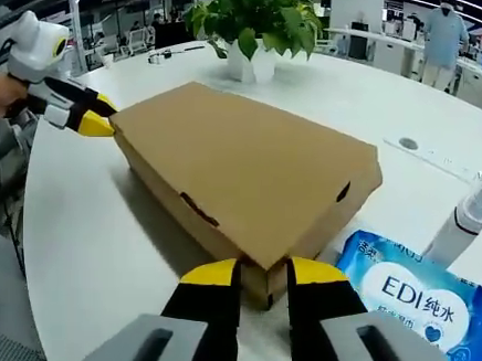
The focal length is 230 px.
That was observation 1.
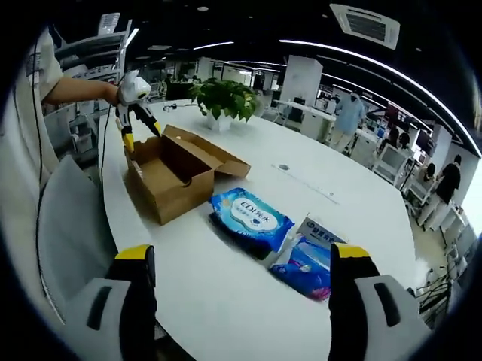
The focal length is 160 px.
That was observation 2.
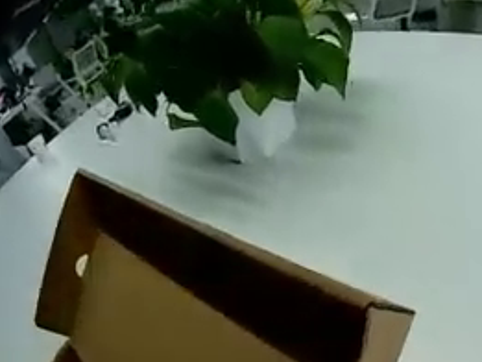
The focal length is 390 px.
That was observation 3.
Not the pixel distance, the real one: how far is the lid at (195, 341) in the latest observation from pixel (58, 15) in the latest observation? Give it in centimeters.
Somewhere around 682.3 cm.
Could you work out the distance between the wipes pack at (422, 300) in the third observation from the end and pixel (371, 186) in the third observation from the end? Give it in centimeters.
That's roughly 11.2 cm.
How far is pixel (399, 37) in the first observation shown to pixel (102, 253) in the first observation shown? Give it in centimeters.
They're about 538.5 cm apart.
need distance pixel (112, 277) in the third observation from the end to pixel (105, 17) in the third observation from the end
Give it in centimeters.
I'd say 705.8 cm.
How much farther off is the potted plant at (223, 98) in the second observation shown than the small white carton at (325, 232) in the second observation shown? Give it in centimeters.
Looks like 41.3 cm.
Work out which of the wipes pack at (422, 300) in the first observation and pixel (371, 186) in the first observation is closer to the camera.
The nearer one is the wipes pack at (422, 300) in the first observation.
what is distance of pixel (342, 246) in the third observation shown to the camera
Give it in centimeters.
Somewhere near 40.1 cm.
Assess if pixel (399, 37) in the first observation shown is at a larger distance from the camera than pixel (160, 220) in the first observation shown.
yes
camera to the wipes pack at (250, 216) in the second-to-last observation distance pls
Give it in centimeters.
Roughly 32.5 cm.
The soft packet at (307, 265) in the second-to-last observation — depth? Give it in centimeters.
It's 22.7 cm away.
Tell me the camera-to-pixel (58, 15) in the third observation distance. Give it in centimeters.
Depth: 557.1 cm.
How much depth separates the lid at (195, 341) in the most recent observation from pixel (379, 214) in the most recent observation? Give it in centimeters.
Around 19.7 cm deeper.
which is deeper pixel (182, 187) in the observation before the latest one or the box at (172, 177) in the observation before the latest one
It would be the box at (172, 177) in the observation before the latest one.
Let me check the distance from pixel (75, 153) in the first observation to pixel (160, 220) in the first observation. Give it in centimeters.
~29.9 cm
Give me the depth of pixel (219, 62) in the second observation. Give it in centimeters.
Close to 519.5 cm.
